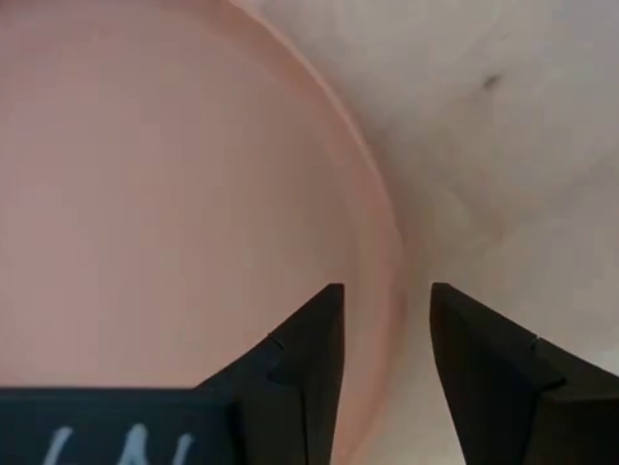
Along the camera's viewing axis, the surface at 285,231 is 12.0 centimetres out.
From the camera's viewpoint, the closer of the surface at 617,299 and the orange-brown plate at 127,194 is the surface at 617,299.
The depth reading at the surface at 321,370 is 7.1 centimetres.
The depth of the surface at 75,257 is 13.6 centimetres.
